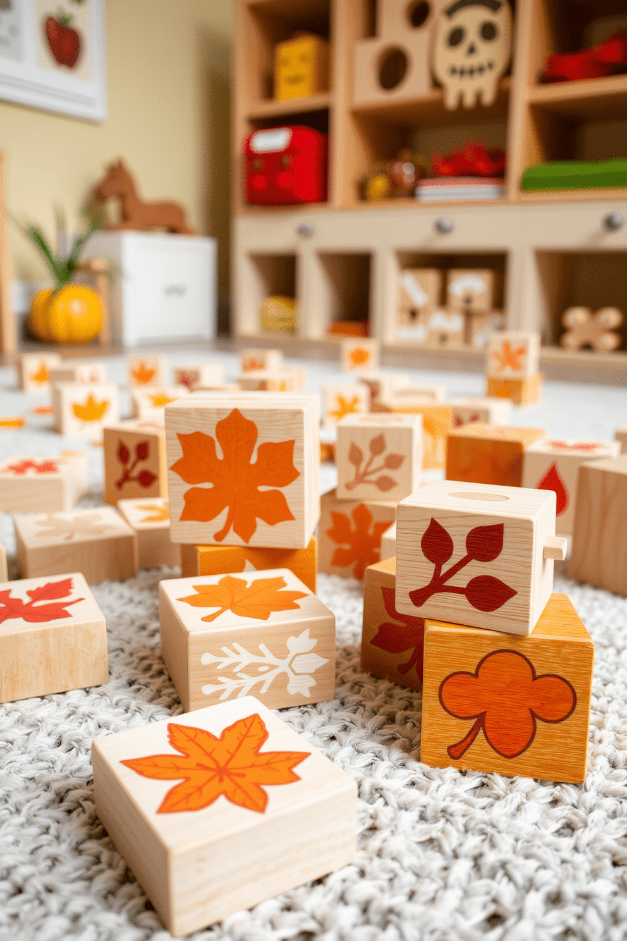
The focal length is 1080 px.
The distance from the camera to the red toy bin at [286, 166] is 2.54 m.
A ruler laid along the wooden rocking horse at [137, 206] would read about 0.27 m.
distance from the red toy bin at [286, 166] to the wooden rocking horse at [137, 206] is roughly 0.41 m
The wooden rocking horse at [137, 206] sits 2.69 m from the camera.
